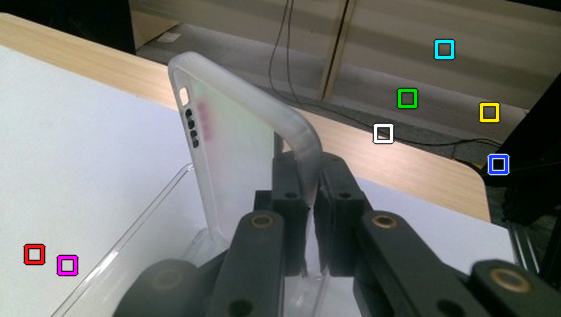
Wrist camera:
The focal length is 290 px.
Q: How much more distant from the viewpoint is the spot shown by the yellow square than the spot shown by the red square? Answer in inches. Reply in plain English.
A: Depth difference is 55.6 in.
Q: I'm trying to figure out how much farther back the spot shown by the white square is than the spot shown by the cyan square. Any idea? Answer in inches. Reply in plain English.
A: The spot shown by the white square is 11.5 in farther back.
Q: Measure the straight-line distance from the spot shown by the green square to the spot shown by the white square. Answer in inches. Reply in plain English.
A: Around 11.6 in, point to point.
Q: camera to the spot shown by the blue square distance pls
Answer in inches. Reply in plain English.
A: The spot shown by the blue square sits about 42.6 in away.
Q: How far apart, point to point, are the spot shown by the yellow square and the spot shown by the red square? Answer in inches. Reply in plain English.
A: About 78.2 in, straight-line.
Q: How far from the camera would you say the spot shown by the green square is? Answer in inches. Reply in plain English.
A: 62.5 in or so.
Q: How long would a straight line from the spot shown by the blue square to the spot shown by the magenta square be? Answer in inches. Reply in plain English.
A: That's roughly 51.9 in.
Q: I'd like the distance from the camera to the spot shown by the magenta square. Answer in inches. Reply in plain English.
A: 7.7 in or so.
